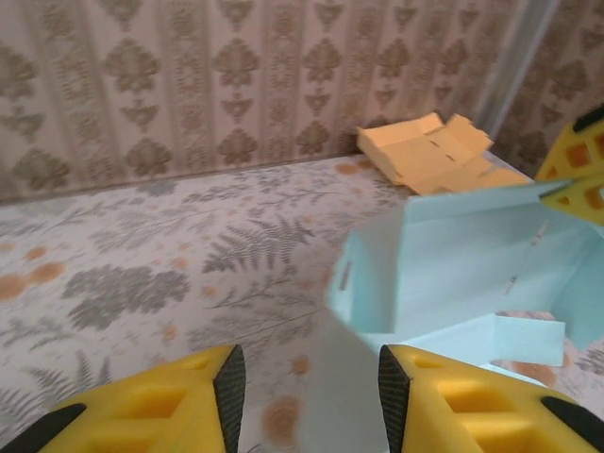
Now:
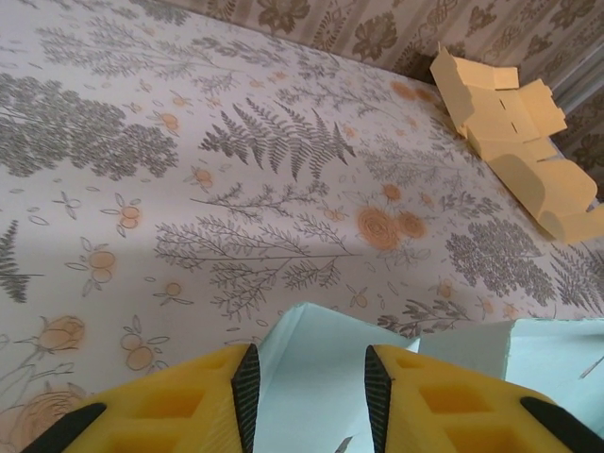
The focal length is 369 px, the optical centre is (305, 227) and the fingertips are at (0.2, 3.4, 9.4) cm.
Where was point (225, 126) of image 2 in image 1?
[216, 252]
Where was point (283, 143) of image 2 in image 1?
[259, 248]
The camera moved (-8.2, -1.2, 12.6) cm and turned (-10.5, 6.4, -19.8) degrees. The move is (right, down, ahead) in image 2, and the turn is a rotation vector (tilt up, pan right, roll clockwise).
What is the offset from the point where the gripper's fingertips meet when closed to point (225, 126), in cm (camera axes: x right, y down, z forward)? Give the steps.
Match in image 1: (216, 252)
Lens distortion: small
With the camera's turn undone = (216, 252) rotated by (10.5, -6.4, 19.8) degrees = (179, 145)
Parallax in x = 179 - 225 = -46 px
Pixels from centre = 179 - 305 = -126 px
Depth = (focal length · move right - pixels from centre · move ahead) / parallax = (369 · (-8.2) - (-126) · 12.6) / (-46) = (-3025.8 - (-1587.6)) / (-46) = -1438.2 / (-46) = 31.3 cm
Right of the camera = (x - centre x) · depth / focal length = (225 - 305) · 31.3 / 369 = -6.8 cm
Down from the camera = (y - centre y) · depth / focal length = (126 - 227) · 31.3 / 369 = -8.6 cm
From the fingertips = (right, down, depth) - fingertips = (-6.8, -8.6, 31.3) - (0.2, 3.4, 9.4) = (-7.0, -12.0, 21.9) cm
Between the fingers? no
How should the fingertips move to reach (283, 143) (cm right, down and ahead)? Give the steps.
Match in image 1: (259, 248)
Lens distortion: small
With the camera's turn undone = (259, 248) rotated by (10.5, -6.4, 19.8) degrees = (224, 156)
Parallax in x = 224 - 283 = -59 px
Pixels from centre = 224 - 305 = -81 px
Depth = (focal length · move right - pixels from centre · move ahead) / parallax = (369 · (-8.2) - (-81) · 12.6) / (-59) = (-3025.8 - (-1020.6)) / (-59) = -2005.2 / (-59) = 34.0 cm
Right of the camera = (x - centre x) · depth / focal length = (283 - 305) · 34.0 / 369 = -2.0 cm
Down from the camera = (y - centre y) · depth / focal length = (143 - 227) · 34.0 / 369 = -7.7 cm
From the fingertips = (right, down, depth) - fingertips = (-2.0, -7.7, 34.0) - (0.2, 3.4, 9.4) = (-2.2, -11.1, 24.6) cm
Between the fingers? no
